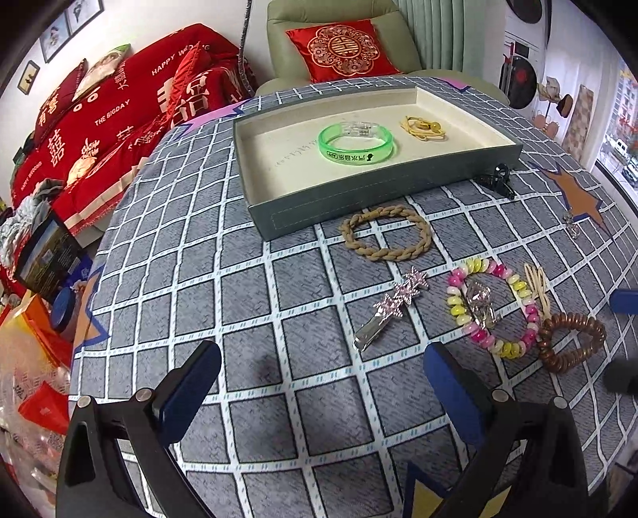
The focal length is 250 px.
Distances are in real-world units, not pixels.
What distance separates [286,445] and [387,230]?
14.8 centimetres

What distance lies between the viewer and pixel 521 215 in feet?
0.529

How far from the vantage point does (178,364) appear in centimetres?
13.0

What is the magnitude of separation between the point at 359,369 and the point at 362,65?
112.1cm

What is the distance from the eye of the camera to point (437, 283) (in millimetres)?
141

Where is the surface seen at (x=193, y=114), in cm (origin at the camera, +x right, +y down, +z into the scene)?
(-46.1, -56.7, 65.9)

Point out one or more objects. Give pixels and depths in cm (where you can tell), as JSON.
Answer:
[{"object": "pink-yellow spiral bracelet", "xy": [495, 309]}, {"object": "green bangle", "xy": [356, 146]}, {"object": "silver pendant", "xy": [571, 225]}, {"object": "grey tray", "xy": [371, 195], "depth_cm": 17.1}, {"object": "braided tan bracelet", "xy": [386, 233]}, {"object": "yellow hair tie", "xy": [423, 128]}]

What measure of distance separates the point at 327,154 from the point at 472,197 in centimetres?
13.8

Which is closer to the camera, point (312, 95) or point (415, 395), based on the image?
point (415, 395)

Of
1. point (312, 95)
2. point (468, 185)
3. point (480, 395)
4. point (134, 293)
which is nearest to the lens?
point (480, 395)

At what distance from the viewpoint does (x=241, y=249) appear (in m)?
0.173

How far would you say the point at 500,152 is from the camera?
0.171 metres

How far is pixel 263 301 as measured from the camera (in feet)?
0.492

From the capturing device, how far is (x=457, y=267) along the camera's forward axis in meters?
0.140

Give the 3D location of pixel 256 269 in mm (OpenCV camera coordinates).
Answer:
(-44, -2, 162)

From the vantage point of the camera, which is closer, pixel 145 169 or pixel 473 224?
pixel 473 224

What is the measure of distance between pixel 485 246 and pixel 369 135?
0.172 meters

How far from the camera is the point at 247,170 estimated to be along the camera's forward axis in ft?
0.717
